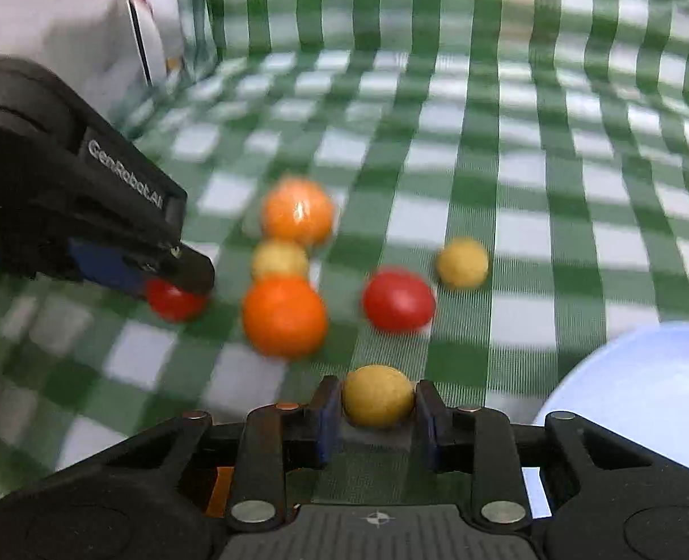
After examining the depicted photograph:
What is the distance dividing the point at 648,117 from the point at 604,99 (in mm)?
45

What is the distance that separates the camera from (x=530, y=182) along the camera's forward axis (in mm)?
249

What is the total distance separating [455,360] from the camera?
0.601ft

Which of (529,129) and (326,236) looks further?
(529,129)

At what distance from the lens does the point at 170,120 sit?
1.164 feet

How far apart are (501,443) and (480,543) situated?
0.102 ft

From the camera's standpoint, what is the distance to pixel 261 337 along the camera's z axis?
7.03 inches

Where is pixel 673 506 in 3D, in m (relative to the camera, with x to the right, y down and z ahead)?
(0.051, 0.036, 0.044)

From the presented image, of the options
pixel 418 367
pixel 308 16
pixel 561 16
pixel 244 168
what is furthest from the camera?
pixel 308 16

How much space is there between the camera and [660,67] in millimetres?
318

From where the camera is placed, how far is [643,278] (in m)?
0.192

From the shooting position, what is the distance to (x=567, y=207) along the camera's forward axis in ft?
0.764

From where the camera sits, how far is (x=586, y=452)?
6.7 cm

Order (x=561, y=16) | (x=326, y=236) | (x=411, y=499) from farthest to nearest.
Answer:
1. (x=561, y=16)
2. (x=326, y=236)
3. (x=411, y=499)

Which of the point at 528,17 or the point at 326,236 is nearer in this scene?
the point at 326,236

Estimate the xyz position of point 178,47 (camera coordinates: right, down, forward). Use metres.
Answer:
(-0.189, -0.256, 0.395)

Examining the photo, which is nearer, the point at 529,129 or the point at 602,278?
the point at 602,278

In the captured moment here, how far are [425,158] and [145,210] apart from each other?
20.4 cm

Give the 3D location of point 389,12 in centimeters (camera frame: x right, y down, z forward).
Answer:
(4.1, -27.7, 37.5)

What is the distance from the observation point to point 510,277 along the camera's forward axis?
20.9 centimetres

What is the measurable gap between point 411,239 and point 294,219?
0.066 metres

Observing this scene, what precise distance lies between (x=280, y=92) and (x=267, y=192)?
0.154 m

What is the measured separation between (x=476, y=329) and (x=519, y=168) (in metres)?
0.129
